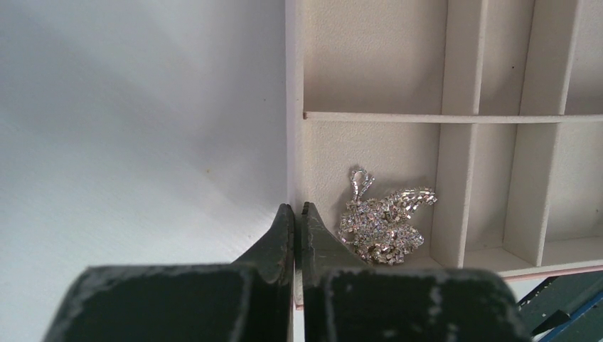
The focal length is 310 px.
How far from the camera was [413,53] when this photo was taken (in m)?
0.155

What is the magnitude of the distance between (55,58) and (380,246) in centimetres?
18.3

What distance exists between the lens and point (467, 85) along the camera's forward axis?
0.472 feet

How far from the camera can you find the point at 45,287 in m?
0.176

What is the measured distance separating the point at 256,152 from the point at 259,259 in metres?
0.102

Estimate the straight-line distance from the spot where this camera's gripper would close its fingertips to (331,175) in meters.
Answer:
0.023

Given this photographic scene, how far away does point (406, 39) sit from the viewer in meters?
0.154

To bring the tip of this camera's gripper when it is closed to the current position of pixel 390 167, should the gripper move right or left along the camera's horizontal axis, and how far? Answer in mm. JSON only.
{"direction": "right", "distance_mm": 47}

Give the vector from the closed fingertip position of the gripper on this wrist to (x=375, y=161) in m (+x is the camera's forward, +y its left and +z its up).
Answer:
(0.008, -0.039, 0.023)

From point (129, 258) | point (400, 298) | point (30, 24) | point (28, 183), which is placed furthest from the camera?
point (129, 258)

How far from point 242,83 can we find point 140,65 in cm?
4.9

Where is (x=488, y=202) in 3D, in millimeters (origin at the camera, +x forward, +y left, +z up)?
(179, -109, -18)

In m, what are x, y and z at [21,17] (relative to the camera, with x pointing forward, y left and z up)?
(0.132, 0.122, 0.067)

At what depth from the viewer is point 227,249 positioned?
193 millimetres

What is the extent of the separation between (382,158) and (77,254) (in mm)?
180

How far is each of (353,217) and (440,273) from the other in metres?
0.127

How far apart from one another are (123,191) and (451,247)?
7.14 inches

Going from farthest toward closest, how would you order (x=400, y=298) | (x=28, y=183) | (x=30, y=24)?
(x=28, y=183)
(x=30, y=24)
(x=400, y=298)

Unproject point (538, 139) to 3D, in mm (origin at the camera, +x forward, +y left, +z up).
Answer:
(166, -130, 18)

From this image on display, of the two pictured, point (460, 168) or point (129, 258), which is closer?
point (460, 168)

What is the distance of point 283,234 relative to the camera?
10.0 cm

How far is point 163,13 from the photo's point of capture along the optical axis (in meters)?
0.142

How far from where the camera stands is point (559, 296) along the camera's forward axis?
278 millimetres

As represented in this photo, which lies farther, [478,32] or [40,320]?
[40,320]

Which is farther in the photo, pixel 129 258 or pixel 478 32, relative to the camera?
pixel 129 258

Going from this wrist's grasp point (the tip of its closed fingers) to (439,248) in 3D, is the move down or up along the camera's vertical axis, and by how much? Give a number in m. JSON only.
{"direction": "down", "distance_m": 0.025}

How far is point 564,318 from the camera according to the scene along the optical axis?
0.289 m
